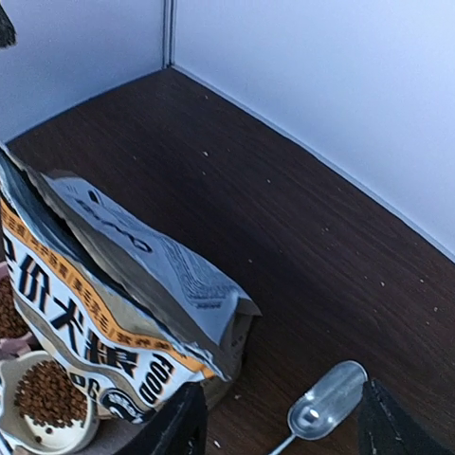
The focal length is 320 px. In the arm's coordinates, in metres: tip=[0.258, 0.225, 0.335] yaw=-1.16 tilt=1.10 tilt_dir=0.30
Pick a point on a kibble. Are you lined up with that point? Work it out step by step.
Kibble: at (47, 397)
Spot straight below the gripper: (227, 431)
Error right in the image ≈ -0.219 m
Error up in the image ≈ 0.001 m
Image right, in the arm's axes = (cos(yaw), sin(yaw)) = (cos(-1.16), sin(-1.16)) = (0.399, -0.917)
Image up, in the arm's axes = (-sin(yaw), cos(yaw)) = (0.917, 0.399)
Move = error right × image right + error up × image up = -0.219 × (0.399, -0.917) + 0.001 × (0.917, 0.399) = (-0.086, 0.201) m
Goal = tip + move = (0.258, 0.225) + (-0.086, 0.201) = (0.172, 0.426) m
Length of the move = √((-0.086)² + 0.201²) = 0.219 m
Lined up (within 0.02 m)? 0.219 ≥ 0.02, so no
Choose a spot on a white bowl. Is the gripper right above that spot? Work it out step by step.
White bowl: at (68, 440)
Spot straight below the gripper: (227, 431)
Error right in the image ≈ -0.192 m
Error up in the image ≈ -0.044 m
Image right, in the arm's axes = (cos(yaw), sin(yaw)) = (cos(-1.16), sin(-1.16)) = (0.399, -0.917)
Image up, in the arm's axes = (-sin(yaw), cos(yaw)) = (0.917, 0.399)
Move = error right × image right + error up × image up = -0.192 × (0.399, -0.917) + (-0.044) × (0.917, 0.399) = (-0.117, 0.159) m
Goal = tip + move = (0.258, 0.225) + (-0.117, 0.159) = (0.141, 0.384) m
Length of the move = √((-0.117)² + 0.159²) = 0.197 m
Lined up (within 0.02 m)? 0.197 ≥ 0.02, so no
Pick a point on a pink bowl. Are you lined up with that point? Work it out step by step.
Pink bowl: at (9, 345)
Spot straight below the gripper: (227, 431)
Error right in the image ≈ -0.281 m
Error up in the image ≈ 0.049 m
Image right, in the arm's axes = (cos(yaw), sin(yaw)) = (cos(-1.16), sin(-1.16)) = (0.399, -0.917)
Image up, in the arm's axes = (-sin(yaw), cos(yaw)) = (0.917, 0.399)
Move = error right × image right + error up × image up = -0.281 × (0.399, -0.917) + 0.049 × (0.917, 0.399) = (-0.067, 0.277) m
Goal = tip + move = (0.258, 0.225) + (-0.067, 0.277) = (0.191, 0.502) m
Length of the move = √((-0.067)² + 0.277²) = 0.285 m
Lined up (within 0.02 m)? 0.285 ≥ 0.02, so no
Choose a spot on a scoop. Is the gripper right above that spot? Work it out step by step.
Scoop: at (334, 397)
Spot straight below the gripper: (227, 431)
Error right in the image ≈ 0.122 m
Error up in the image ≈ 0.039 m
Image right, in the arm's axes = (cos(yaw), sin(yaw)) = (cos(-1.16), sin(-1.16)) = (0.399, -0.917)
Image up, in the arm's axes = (-sin(yaw), cos(yaw)) = (0.917, 0.399)
Move = error right × image right + error up × image up = 0.122 × (0.399, -0.917) + 0.039 × (0.917, 0.399) = (0.084, -0.096) m
Goal = tip + move = (0.258, 0.225) + (0.084, -0.096) = (0.342, 0.129) m
Length of the move = √(0.084² + (-0.096)²) = 0.128 m
Lined up (within 0.02 m)? 0.128 ≥ 0.02, so no
